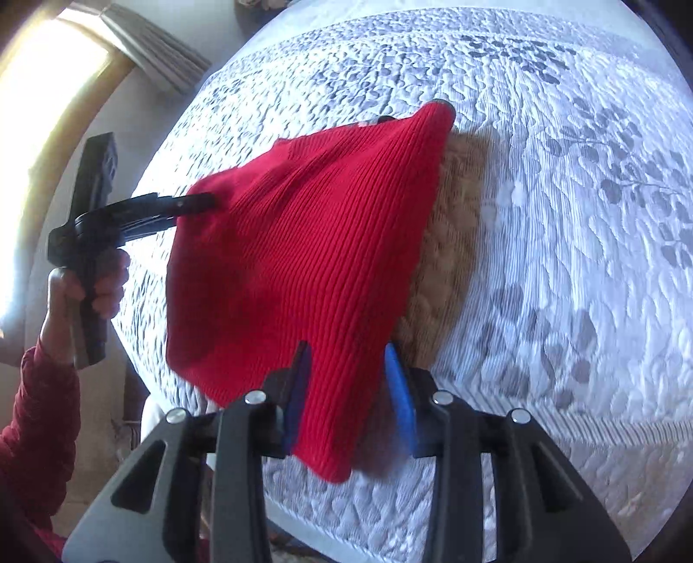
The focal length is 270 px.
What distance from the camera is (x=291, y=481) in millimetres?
172

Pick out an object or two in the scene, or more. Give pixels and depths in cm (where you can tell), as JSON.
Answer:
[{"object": "curtain", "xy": [148, 45]}, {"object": "red sleeve", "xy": [39, 390]}, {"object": "bedspread", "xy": [563, 217], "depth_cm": 14.5}]

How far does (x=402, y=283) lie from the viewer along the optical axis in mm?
157

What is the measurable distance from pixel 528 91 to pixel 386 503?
0.412m

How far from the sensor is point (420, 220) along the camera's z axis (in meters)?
0.165

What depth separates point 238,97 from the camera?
418 millimetres

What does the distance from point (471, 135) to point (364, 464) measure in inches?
11.28

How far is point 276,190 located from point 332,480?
0.218m

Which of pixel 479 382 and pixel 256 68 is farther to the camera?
pixel 256 68

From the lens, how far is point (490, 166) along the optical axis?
18.4 centimetres

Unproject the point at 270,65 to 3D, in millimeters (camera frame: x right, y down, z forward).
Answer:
(-173, -491, 425)

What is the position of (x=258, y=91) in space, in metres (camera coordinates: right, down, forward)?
(-0.169, -0.370, 0.387)

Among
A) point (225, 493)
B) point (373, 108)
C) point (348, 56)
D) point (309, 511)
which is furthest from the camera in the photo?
point (348, 56)

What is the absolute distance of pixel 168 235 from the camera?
0.332 m

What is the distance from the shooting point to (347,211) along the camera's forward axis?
0.159 meters

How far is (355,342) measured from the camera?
14.3cm

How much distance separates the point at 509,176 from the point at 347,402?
20.7 centimetres

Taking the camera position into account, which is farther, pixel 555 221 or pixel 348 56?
pixel 348 56
